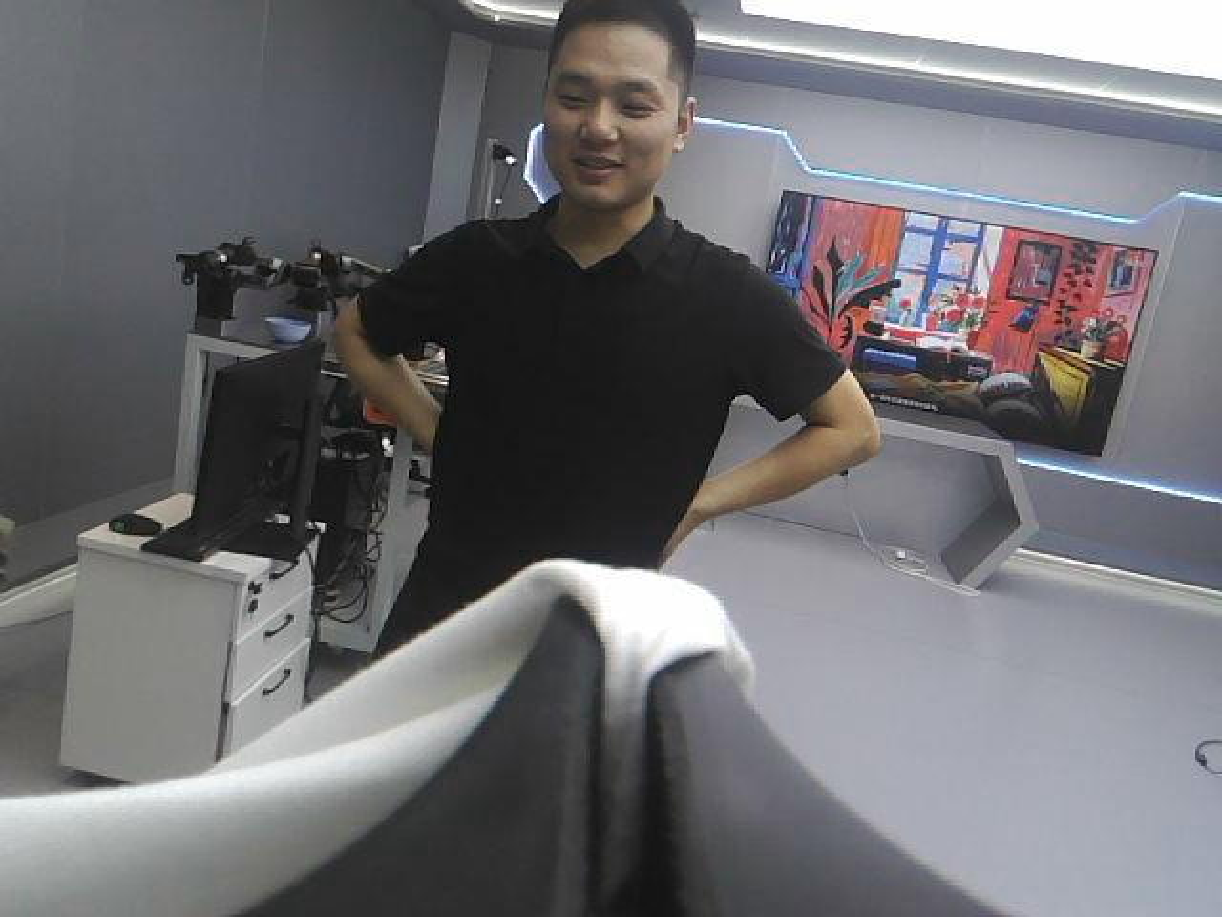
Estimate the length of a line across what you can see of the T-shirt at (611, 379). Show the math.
Real span ≈ 51.6 cm
Edge pixels: (440, 420), (814, 332)
Span in pixels = √((814 − 440)² + (420 − 332)²) = 384 px
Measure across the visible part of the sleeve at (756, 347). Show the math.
Real span ≈ 11.4 cm
Edge pixels: (732, 368), (800, 312)
Span in pixels = √((800 − 732)² + (368 − 312)²) = 88 px
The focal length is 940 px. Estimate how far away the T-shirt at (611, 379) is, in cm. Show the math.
Depth = focal length × real span ÷ span in pixels = 940 × 51.6 ÷ 384 = 126.3 cm
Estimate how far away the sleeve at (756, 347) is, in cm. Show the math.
Depth = focal length × real span ÷ span in pixels = 940 × 11.4 ÷ 88 = 121.8 cm
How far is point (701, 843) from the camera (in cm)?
6.8
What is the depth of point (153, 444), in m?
2.821
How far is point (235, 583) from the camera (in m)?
2.106
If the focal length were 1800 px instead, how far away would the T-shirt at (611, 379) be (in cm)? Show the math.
Depth = focal length × real span ÷ span in pixels = 1800 × 51.6 ÷ 384 = 241.9 cm
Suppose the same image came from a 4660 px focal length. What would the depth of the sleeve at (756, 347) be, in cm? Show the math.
Depth = focal length × real span ÷ span in pixels = 4660 × 11.4 ÷ 88 = 603.7 cm
